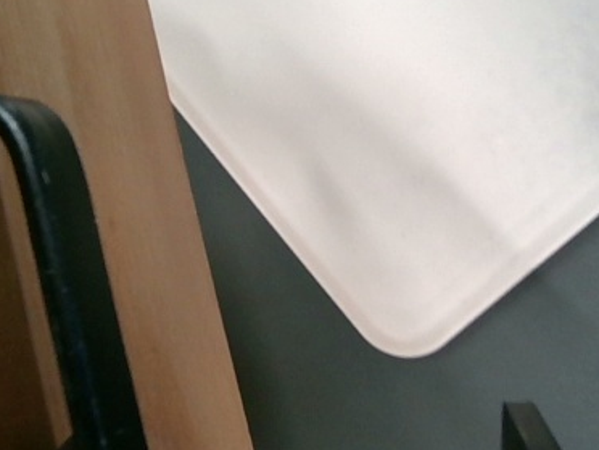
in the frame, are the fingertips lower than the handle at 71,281 yep
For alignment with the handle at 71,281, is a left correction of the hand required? yep
